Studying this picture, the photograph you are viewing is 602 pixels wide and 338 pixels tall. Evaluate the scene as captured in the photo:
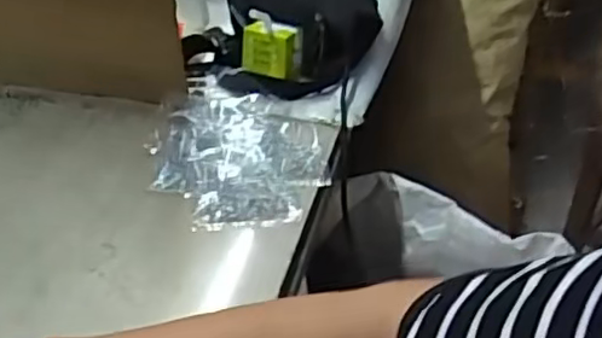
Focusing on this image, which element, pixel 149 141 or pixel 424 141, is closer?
pixel 149 141

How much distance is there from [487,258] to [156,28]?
0.42 metres

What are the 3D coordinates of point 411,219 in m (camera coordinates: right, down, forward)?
(0.125, 0.057, 0.850)

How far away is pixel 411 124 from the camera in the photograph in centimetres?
171.1

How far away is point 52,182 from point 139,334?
27.0cm

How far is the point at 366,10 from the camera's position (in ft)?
2.95

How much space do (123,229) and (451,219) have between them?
367 millimetres

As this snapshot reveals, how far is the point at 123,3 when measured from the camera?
2.357 feet

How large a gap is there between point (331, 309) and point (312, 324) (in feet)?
0.05

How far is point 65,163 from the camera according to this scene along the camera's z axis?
2.308 ft

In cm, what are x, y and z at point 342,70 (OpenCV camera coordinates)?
(4.7, -11.2, 85.3)

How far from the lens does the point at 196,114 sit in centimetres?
75.5

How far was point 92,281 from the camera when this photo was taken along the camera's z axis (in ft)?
1.91

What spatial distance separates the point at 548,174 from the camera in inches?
90.05

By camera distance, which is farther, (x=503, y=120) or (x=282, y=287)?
(x=503, y=120)

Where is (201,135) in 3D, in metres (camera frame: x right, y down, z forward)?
(-0.098, -0.033, 0.723)

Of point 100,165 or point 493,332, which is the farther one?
point 100,165

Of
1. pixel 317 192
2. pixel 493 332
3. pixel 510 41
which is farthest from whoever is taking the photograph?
pixel 510 41

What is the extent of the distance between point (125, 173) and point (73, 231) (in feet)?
0.30

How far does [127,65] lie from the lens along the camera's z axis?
780 millimetres

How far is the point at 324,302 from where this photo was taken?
449 mm

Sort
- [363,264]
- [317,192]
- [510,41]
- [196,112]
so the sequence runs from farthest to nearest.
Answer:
[510,41]
[363,264]
[196,112]
[317,192]

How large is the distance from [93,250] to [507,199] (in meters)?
1.43
